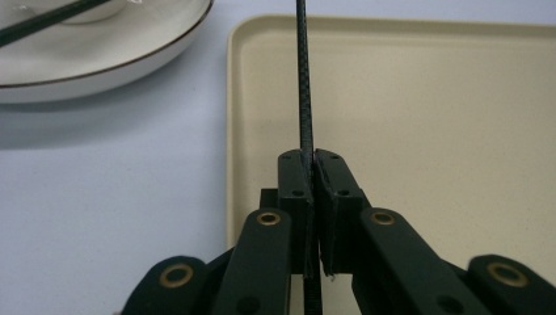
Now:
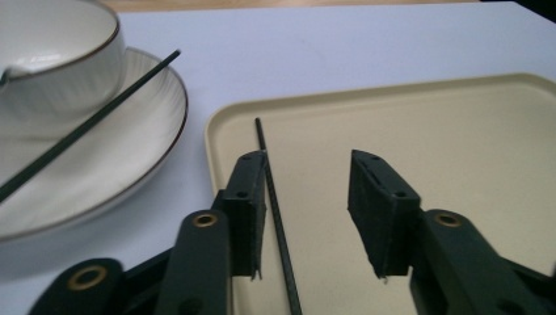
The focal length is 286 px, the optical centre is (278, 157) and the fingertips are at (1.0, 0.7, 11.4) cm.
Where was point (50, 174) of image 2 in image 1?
[56, 55]
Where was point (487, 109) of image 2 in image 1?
out of view
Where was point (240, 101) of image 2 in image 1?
[275, 13]
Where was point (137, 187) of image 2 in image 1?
[144, 67]
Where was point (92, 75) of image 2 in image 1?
out of view
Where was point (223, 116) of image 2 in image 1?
[252, 27]
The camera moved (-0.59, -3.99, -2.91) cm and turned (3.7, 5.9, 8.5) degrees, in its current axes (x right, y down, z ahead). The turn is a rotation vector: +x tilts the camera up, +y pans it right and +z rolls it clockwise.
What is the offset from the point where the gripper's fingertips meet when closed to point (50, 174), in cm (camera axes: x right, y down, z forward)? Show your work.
Match in image 1: (56, 55)
Lens distortion: small
With the camera's turn undone = (56, 55) rotated by (-3.7, -5.9, -8.5) degrees = (-3, 105)
Disparity in y = 105 - 174 = -69 px
Pixels from centre = 105 - 157 = -52 px
Depth = (focal length * move down - pixels from centre * move ahead) / disparity = (286 * (-3.99) - (-52) * (-2.91)) / (-69) = (-1141.14 - 151.32) / (-69) = -1292.46 / (-69) = 18.7 cm
Right of the camera: about -15.1 cm
Down from the camera: about 1.1 cm
From the fingertips = (right, down, depth) - fingertips = (-15.1, 1.1, 18.7) - (1.0, 0.7, 11.4) = (-16.1, 0.4, 7.3) cm
Between the fingers? no
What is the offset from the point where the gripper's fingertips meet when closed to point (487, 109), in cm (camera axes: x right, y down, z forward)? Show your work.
Match in image 1: out of view, so can't triangulate
Depth: about 28.0 cm
Right of the camera: about 20.7 cm
Down from the camera: about -4.8 cm
From the fingertips = (right, down, depth) - fingertips = (20.7, -4.8, 28.0) - (1.0, 0.7, 11.4) = (19.7, -5.5, 16.6) cm
Between the fingers? no
